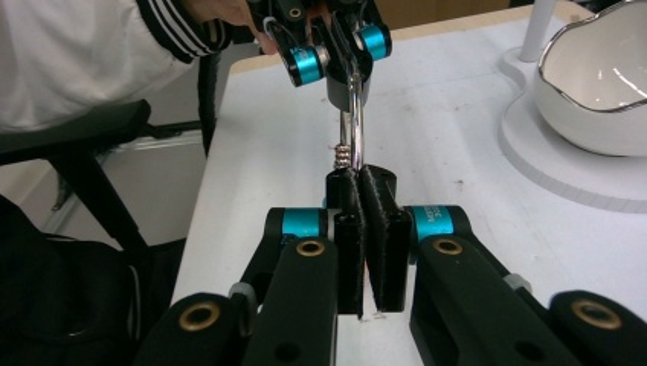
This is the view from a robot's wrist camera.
[request] How far off is the spot at (125, 26) from whoever took this picture? I need it in millimeters.
[reply] 270 millimetres
[request] The spot at (280, 199) vs the spot at (180, 246): is the first one farther from the camera? Return a boolean.
[reply] false
[request] Estimate how far from the lens the spot at (212, 266) is. I need it in millimeters.
[reply] 284 millimetres
[request] Checking: how far is the spot at (74, 105) from my camera right now? I need it in millimeters.
[reply] 316 millimetres
[request] How far is the spot at (119, 60) from me, looking through this camera? I need it in millimeters.
[reply] 287 millimetres
[request] Need depth of the spot at (551, 70) from the camera. I need it in millimeters.
[reply] 295 millimetres
[request] Not the pixel distance, the real one: how far is the spot at (551, 70) from the spot at (74, 105)? I need it in millimeters.
[reply] 445 millimetres
